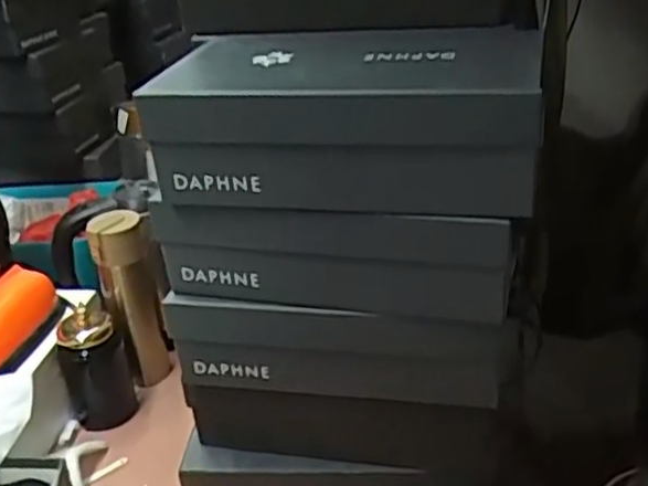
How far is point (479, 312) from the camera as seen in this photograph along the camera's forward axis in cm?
59.2

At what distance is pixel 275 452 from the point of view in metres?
0.760

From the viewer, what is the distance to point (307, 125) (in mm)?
544

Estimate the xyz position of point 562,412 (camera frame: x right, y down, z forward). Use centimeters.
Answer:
(36.2, 25.7, 115.6)

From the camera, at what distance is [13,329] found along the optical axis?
90.4 cm

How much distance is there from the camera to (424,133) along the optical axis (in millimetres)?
519

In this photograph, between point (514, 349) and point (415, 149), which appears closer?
point (415, 149)

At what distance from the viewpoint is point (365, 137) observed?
1.739 feet

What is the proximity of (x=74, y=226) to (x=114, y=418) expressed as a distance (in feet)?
0.825

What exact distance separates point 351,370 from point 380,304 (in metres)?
0.081

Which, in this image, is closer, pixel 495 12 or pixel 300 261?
pixel 300 261

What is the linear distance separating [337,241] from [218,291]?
12.7cm

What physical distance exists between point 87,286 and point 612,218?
0.729 meters

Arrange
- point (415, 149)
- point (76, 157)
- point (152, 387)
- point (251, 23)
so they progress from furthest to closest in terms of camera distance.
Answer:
point (76, 157) → point (152, 387) → point (251, 23) → point (415, 149)

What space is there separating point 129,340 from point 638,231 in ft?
2.338

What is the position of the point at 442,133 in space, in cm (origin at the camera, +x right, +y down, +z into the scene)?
(8.0, -7.5, 51.8)

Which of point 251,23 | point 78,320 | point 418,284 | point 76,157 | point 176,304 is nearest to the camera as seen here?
point 418,284

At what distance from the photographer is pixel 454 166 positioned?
539mm

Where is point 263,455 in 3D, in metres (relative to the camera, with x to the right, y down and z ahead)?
(-0.061, 0.212, 0.764)

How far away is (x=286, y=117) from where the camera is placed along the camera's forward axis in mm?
548

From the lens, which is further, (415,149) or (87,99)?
(87,99)

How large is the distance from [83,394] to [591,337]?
763mm

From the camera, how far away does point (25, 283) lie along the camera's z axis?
0.950 m
